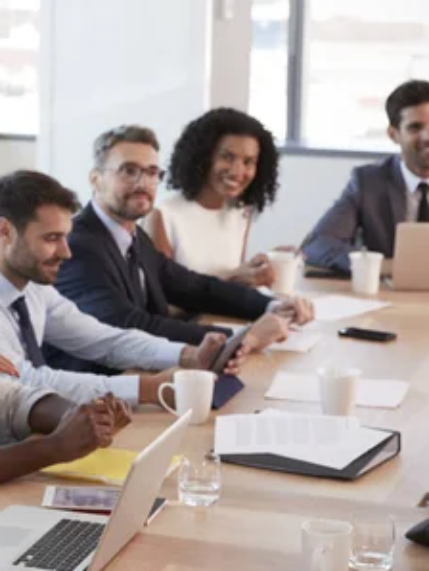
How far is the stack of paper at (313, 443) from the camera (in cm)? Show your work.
Opposite edges: (215, 419), (388, 436)
Actual size ≈ 37.4 cm
Size in pixels = √((388 − 215)² + (436 − 419)²) = 174 px
Focal length ≈ 1590 px
Distance from the camera = focal length × actual size ÷ size in pixels = 1590 × 37.4 ÷ 174 = 341.8 cm
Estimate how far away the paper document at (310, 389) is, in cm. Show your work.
Opposite edges: (270, 384), (406, 395)
Actual size ≈ 33.3 cm
Size in pixels = √((406 − 270)² + (395 − 384)²) = 136 px
Distance from the camera = focal length × actual size ÷ size in pixels = 1590 × 33.3 ÷ 136 = 389.3 cm
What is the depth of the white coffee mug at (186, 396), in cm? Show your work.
Opposite edges: (156, 395), (213, 395)
Actual size ≈ 12.8 cm
Size in pixels = 213 − 156 = 57 px
Distance from the camera = focal length × actual size ÷ size in pixels = 1590 × 12.8 ÷ 57 = 357.1 cm
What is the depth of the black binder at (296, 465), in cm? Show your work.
Opposite edges: (224, 462), (399, 432)
Actual size ≈ 36.4 cm
Size in pixels = √((399 − 224)² + (462 − 432)²) = 178 px
Distance from the camera = focal length × actual size ÷ size in pixels = 1590 × 36.4 ÷ 178 = 325.1 cm
